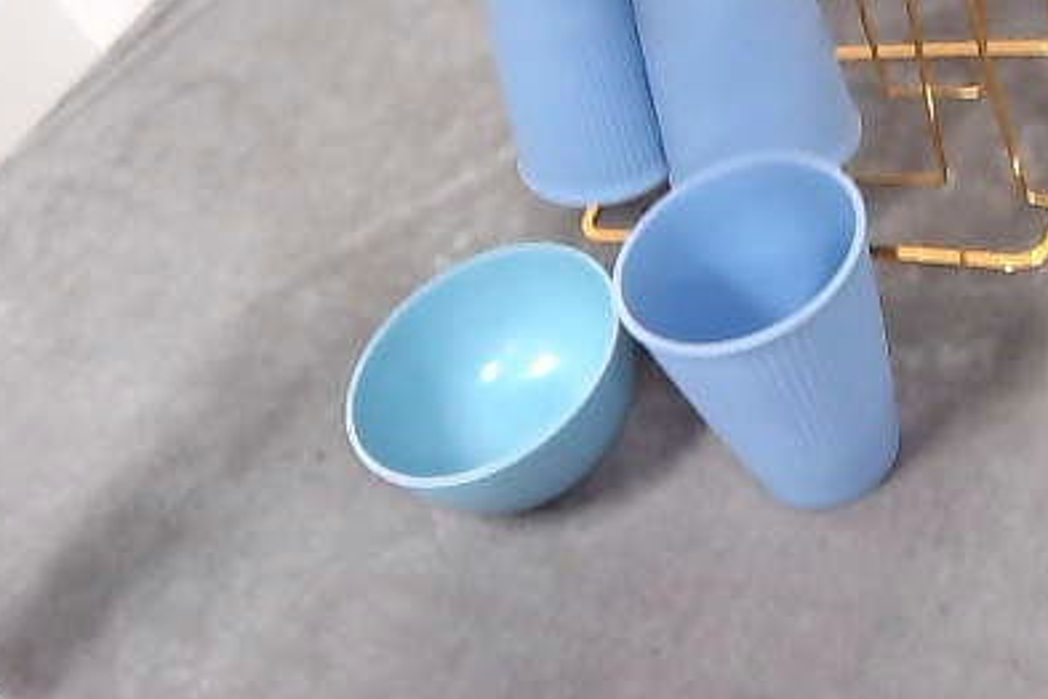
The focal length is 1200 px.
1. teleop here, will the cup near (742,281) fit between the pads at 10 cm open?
Yes
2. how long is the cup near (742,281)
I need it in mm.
117 mm
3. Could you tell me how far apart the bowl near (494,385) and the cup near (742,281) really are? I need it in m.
0.142 m
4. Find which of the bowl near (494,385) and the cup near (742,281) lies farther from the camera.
The bowl
